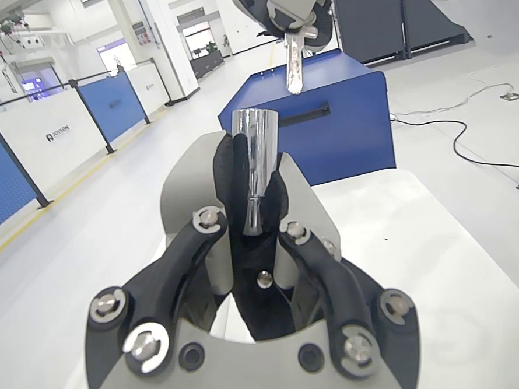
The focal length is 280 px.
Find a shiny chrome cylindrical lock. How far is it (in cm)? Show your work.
Pixel: (259, 124)
Endpoints: (255, 109), (255, 235)
Span in the image = 235 - 109 = 126 px
Real span ~ 5.0 cm
Distance from the camera = focal length * real span / span in the image = 280 * 5.0 / 126 = 11.1 cm
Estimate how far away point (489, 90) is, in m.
2.212
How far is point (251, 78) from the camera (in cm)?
123.6
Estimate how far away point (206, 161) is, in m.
0.098
